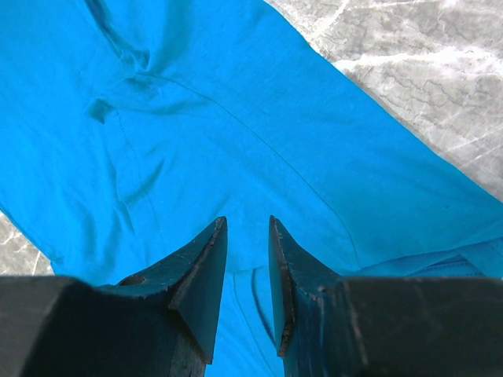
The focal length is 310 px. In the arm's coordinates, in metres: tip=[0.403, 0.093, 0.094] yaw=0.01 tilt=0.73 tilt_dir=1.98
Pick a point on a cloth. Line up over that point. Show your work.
Cloth: pixel (159, 117)
Going straight down, the gripper lands at: (286, 191)
Offset right in the image ~ -0.103 m
Offset up in the image ~ 0.052 m
Image right, in the arm's axes = (cos(yaw), sin(yaw)) = (cos(0.01), sin(0.01)) = (1.000, 0.010)
Image up, in the arm's axes = (-sin(yaw), cos(yaw)) = (-0.010, 1.000)
Move = offset right * image right + offset up * image up = -0.103 * (1.000, 0.010) + 0.052 * (-0.010, 1.000) = (-0.104, 0.051) m
New position = tip + move = (0.403, 0.093) + (-0.104, 0.051) = (0.299, 0.144) m
Length of the move = sqrt((-0.104)**2 + 0.051**2) = 0.116 m
Lined up already (within 0.02 m)? 0.116 >= 0.02, so no
